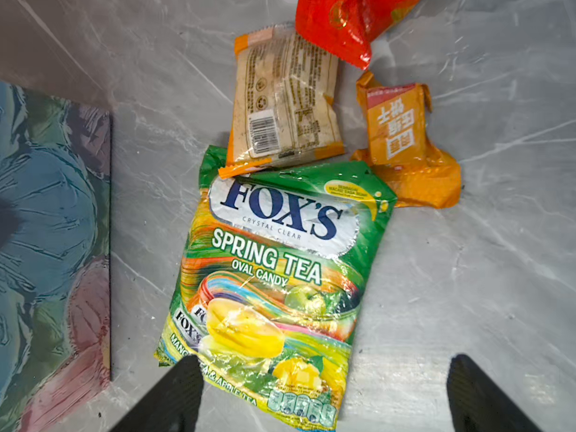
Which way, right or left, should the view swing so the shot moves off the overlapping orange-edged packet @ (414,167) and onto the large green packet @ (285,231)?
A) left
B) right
A) left

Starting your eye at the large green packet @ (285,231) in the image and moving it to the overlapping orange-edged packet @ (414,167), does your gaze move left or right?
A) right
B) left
A) right

